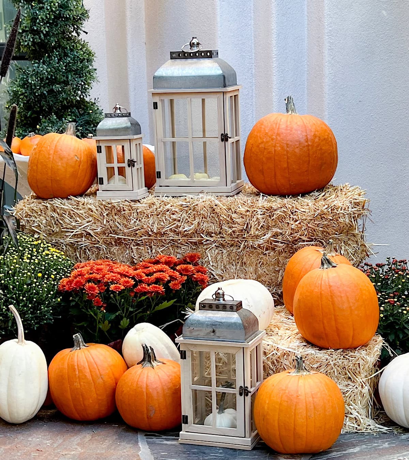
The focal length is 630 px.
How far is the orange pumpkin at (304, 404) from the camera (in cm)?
200.8
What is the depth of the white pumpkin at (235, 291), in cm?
248.0
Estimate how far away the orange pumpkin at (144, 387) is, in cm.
221.9
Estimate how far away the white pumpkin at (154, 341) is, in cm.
244.3
